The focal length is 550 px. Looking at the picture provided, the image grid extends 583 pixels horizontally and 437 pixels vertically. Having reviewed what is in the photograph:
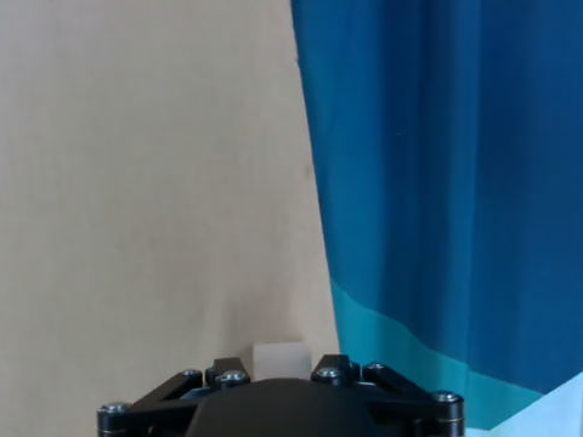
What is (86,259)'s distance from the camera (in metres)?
0.31

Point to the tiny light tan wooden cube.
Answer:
(279, 362)

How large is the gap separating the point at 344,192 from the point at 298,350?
0.317 feet

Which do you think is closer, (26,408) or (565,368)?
(26,408)

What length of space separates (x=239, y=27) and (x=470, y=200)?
168 millimetres

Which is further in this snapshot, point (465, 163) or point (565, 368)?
point (565, 368)

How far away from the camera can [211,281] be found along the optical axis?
317 millimetres

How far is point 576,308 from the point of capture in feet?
1.10

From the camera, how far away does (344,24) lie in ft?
1.10

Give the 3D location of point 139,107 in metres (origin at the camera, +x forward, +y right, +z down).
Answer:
(0.321, -0.089, -0.065)

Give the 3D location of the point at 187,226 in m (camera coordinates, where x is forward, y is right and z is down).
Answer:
(0.318, -0.060, 0.005)

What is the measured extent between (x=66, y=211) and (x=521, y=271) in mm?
271

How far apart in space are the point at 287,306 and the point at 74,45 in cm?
19.6

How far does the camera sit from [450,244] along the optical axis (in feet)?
0.99

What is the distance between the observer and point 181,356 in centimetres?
31.3

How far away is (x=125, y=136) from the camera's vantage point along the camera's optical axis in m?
0.32

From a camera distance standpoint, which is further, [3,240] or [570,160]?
[570,160]

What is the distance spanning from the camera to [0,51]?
12.53 inches
